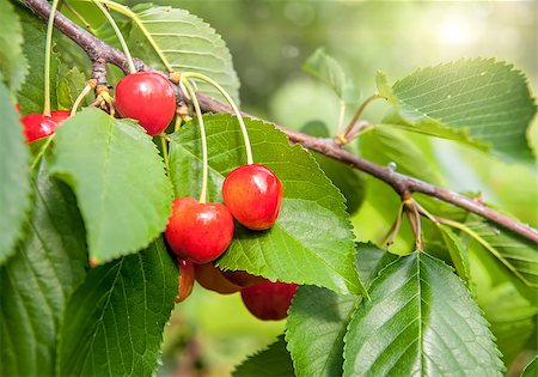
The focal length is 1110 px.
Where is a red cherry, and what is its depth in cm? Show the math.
Location: (199, 230)
Endpoints: (169, 220), (231, 241)
Size in pixels = sqrt((231 - 169)^2 + (241 - 220)^2) = 65 px
Actual size: about 2.0 cm
Distance from the camera = focal length * actual size / size in pixels = 1110 * 2.0 / 65 = 34.2 cm
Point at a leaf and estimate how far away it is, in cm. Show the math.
Location: (299, 217)
Endpoints: (189, 123), (361, 289)
Size in pixels = sqrt((361 - 189)^2 + (289 - 123)^2) = 239 px
Actual size: about 7.7 cm
Distance from the camera = focal length * actual size / size in pixels = 1110 * 7.7 / 239 = 35.8 cm
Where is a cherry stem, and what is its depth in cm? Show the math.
Location: (202, 137)
Endpoints: (188, 80), (206, 201)
Size in pixels = sqrt((206 - 188)^2 + (201 - 80)^2) = 122 px
Actual size: about 3.9 cm
Distance from the camera = focal length * actual size / size in pixels = 1110 * 3.9 / 122 = 35.5 cm
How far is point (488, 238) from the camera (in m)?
0.46
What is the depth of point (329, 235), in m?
0.35
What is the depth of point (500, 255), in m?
0.46
